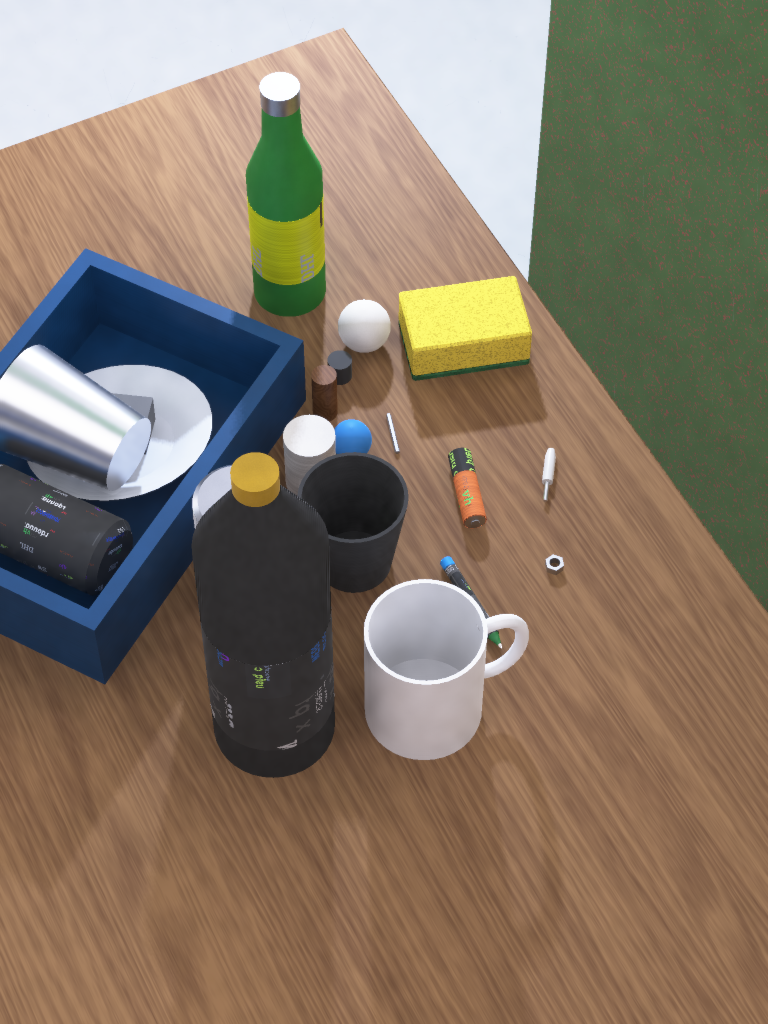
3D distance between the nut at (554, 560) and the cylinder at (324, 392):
0.22 m
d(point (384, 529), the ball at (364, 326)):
0.19 m
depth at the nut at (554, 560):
1.69 m
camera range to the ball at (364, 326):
1.78 m
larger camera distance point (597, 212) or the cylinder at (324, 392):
point (597, 212)
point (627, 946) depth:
1.52 m
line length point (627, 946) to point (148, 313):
0.63 m
